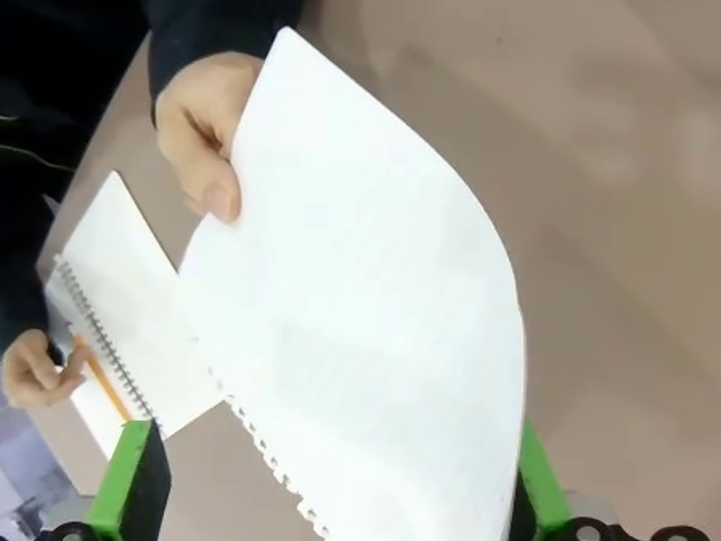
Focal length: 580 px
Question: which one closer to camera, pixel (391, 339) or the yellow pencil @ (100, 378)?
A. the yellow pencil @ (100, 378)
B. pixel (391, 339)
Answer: B.

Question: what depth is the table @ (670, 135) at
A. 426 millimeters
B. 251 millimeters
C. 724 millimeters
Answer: B.

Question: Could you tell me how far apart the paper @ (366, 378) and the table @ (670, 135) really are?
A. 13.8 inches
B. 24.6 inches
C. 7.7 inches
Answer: C.

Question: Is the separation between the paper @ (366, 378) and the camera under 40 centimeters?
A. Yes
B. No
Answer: A.

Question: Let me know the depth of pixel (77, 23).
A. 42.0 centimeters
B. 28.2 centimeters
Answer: A.

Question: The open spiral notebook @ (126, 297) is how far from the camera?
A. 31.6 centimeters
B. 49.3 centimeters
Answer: B.

